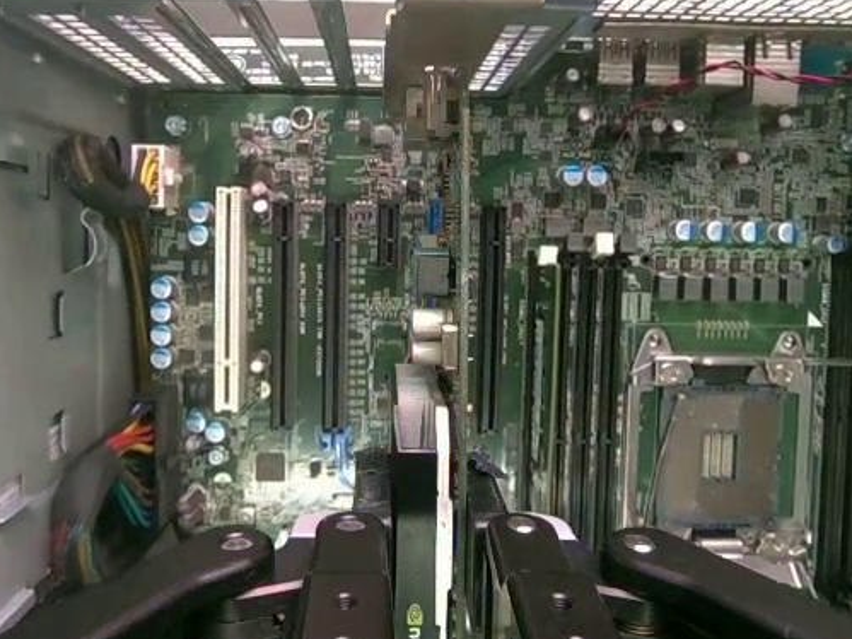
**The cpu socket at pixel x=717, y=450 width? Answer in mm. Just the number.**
76

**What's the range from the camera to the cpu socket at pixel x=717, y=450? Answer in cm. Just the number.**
27.3

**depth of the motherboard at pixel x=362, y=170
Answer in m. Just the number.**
0.267

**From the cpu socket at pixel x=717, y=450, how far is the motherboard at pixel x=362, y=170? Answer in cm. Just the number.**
18.4

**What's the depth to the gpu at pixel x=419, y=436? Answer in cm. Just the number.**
13.6

